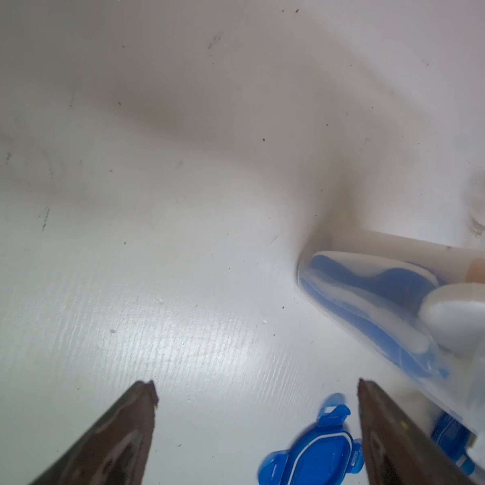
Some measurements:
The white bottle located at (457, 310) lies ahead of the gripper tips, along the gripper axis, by 3 centimetres.
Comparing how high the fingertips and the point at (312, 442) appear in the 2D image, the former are higher.
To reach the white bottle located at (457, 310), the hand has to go right.
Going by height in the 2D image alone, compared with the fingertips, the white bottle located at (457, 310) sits higher.
